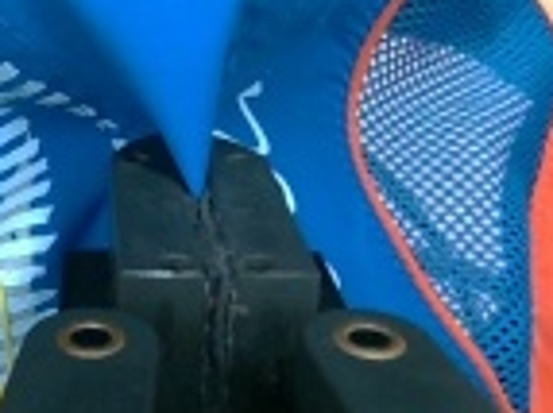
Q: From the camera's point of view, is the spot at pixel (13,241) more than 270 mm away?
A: nope
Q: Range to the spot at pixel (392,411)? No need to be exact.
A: ~7 cm
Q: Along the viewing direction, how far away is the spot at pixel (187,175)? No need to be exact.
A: ~10 cm
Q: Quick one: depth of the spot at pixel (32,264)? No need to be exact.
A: ~11 cm
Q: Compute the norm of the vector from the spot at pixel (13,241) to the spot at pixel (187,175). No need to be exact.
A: ~3 cm
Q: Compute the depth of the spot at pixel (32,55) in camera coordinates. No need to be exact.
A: ~10 cm
